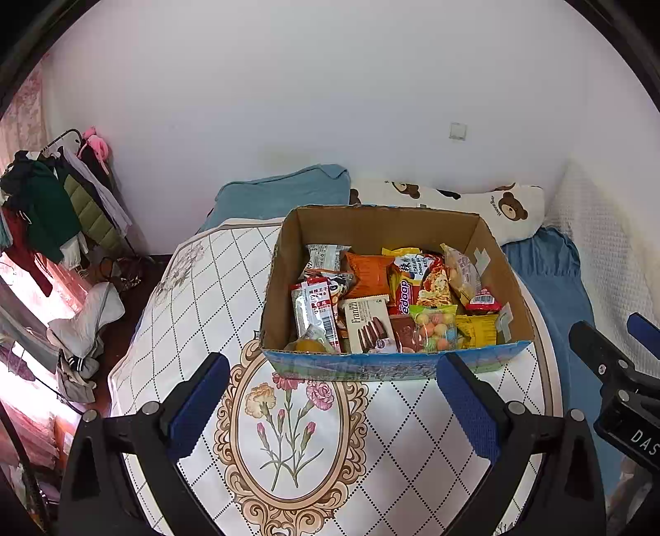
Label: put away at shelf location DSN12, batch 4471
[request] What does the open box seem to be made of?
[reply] It seems to be made of cardboard.
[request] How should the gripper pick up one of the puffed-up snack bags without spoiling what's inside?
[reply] Pinch it gently by a sealed edge so the bag doesn't burst and the food isn't crushed.
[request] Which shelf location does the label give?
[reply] Shelf location DSN12
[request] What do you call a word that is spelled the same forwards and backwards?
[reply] It is called a palindrome.
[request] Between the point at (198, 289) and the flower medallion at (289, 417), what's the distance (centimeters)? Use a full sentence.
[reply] The 3D distance between the point at (198, 289) and the flower medallion at (289, 417) comes to 28.1 cm.
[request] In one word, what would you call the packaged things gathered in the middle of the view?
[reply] Snacks
